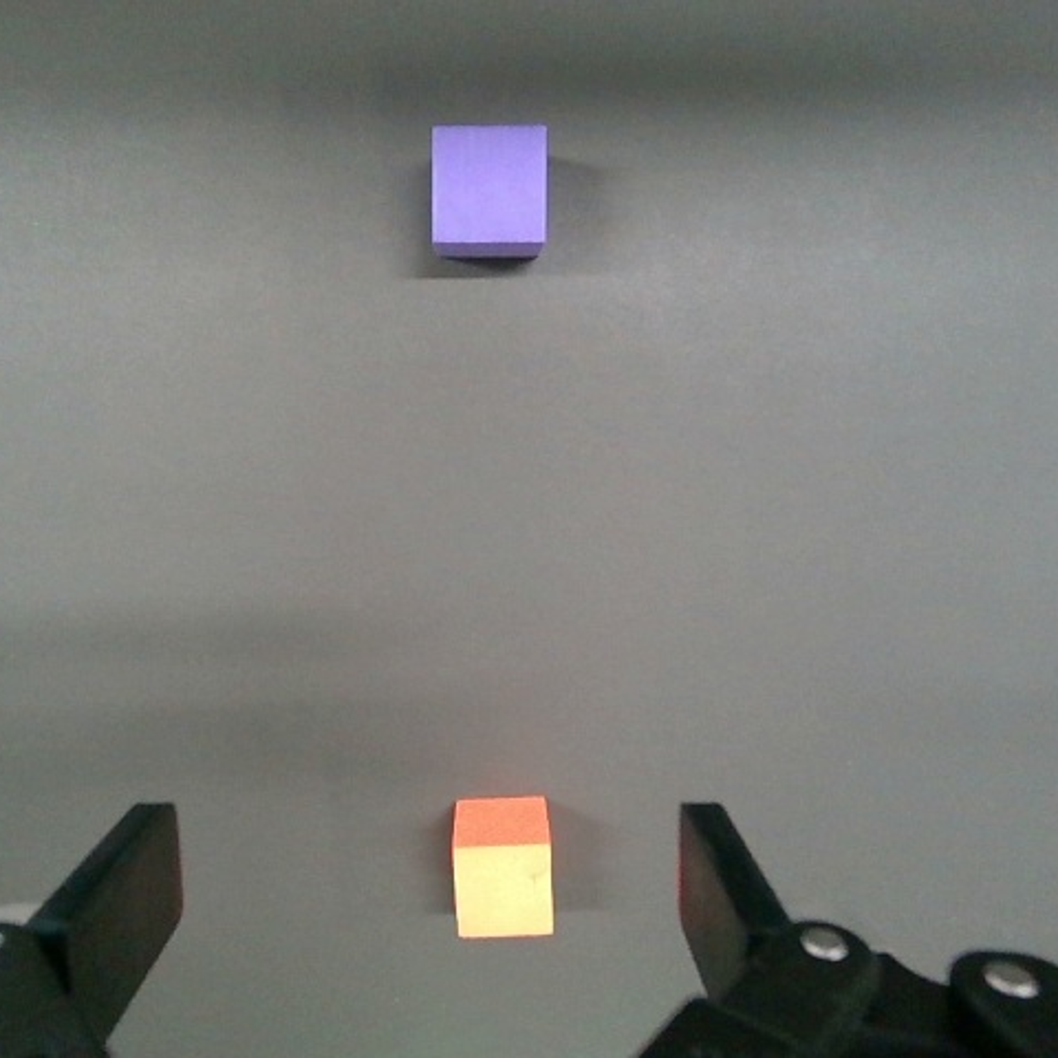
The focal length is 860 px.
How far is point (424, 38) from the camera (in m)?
0.495
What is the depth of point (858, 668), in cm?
55.9
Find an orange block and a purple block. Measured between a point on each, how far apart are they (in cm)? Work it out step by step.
Orange block: pixel (503, 865), depth ≈ 52.1 cm
Purple block: pixel (488, 188), depth ≈ 45.7 cm
Difference across the image ≈ 38.9 cm
Depth difference = 52.1 - 45.7 = 6.4 cm
Distance = sqrt(difference across the image^2 + depth difference^2) = sqrt(38.9^2 + 6.4^2) = 39.4 cm
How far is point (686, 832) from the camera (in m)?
0.143
